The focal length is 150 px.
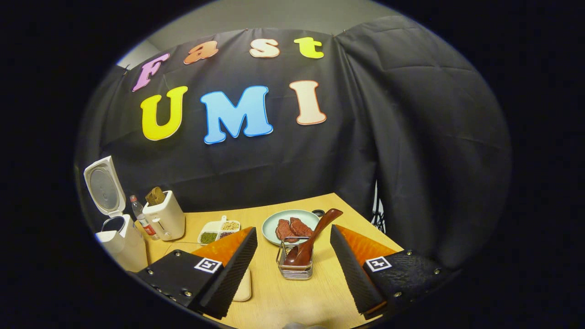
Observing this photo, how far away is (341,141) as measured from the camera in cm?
77.3

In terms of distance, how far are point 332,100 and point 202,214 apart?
3.181 ft

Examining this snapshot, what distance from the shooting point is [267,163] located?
0.723 meters

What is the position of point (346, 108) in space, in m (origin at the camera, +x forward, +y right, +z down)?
(0.773, 0.312, -0.395)

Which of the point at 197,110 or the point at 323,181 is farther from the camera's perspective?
the point at 323,181

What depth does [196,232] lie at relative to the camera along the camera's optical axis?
42.5 centimetres

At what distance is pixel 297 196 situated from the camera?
78.7 centimetres

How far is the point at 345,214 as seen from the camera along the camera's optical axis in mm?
511

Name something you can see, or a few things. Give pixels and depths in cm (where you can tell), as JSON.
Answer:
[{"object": "rice cooker", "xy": [119, 237]}, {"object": "chopstick holder", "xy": [295, 263], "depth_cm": 25.1}]

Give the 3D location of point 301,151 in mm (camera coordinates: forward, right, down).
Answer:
(750, 41, -89)

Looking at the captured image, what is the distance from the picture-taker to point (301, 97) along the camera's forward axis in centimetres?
71.0

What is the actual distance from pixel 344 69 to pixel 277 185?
37.26 inches

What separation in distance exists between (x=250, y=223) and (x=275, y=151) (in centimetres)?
40.5

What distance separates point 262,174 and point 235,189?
0.166 meters

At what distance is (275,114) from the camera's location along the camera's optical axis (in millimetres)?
695

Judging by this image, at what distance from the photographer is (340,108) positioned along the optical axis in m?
0.770

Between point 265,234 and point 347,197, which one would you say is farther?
point 347,197

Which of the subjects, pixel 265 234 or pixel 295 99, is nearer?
pixel 265 234
